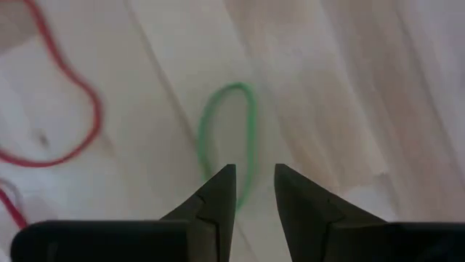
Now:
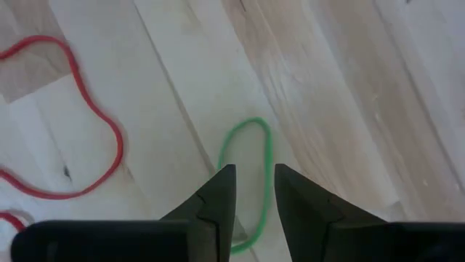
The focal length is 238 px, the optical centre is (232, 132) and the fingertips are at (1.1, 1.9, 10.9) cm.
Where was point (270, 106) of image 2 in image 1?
[255, 73]
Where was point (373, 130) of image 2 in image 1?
[364, 99]
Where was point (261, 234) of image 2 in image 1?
[246, 198]
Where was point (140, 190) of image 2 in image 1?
[120, 158]
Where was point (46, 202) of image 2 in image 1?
[25, 170]
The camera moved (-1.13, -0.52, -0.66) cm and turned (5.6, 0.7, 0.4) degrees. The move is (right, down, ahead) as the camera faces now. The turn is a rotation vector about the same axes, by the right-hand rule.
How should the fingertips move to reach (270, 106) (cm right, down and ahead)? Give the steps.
Match in image 1: (255, 73)
Lens distortion: small
Corrected for the turn = (255, 73) rotated by (-5.6, -0.7, -0.4) degrees = (251, 97)
Parallax in x = 251 - 270 = -19 px
Pixels from centre = 251 - 232 = 19 px
Depth = (focal length * move right - pixels from centre * move ahead) / parallax = (238 * (-1.13) - 19 * (-0.66)) / (-19) = (-268.94 - (-12.54)) / (-19) = -256.4 / (-19) = 13.5 cm
Right of the camera = (x - centre x) * depth / focal length = (270 - 232) * 13.5 / 238 = 2.2 cm
Down from the camera = (y - centre y) * depth / focal length = (106 - 132) * 13.5 / 238 = -1.5 cm
From the fingertips = (right, down, depth) - fingertips = (2.2, -1.5, 13.5) - (1.1, 1.9, 10.9) = (1.1, -3.4, 2.6) cm
If I closed now, would that point be between the fingertips? no
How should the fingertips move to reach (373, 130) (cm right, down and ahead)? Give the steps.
Match in image 1: (364, 99)
Lens distortion: small
Corrected for the turn = (364, 99) rotated by (-5.6, -0.7, -0.4) degrees = (359, 122)
Parallax in x = 359 - 373 = -14 px
Pixels from centre = 359 - 232 = 127 px
Depth = (focal length * move right - pixels from centre * move ahead) / parallax = (238 * (-1.13) - 127 * (-0.66)) / (-14) = (-268.94 - (-83.82)) / (-14) = -185.12 / (-14) = 13.2 cm
Right of the camera = (x - centre x) * depth / focal length = (373 - 232) * 13.2 / 238 = 7.8 cm
Down from the camera = (y - centre y) * depth / focal length = (130 - 132) * 13.2 / 238 = -0.1 cm
From the fingertips = (right, down, depth) - fingertips = (7.8, -0.1, 13.2) - (1.1, 1.9, 10.9) = (6.7, -2.0, 2.3) cm
If I closed now, would that point be between the fingertips? no
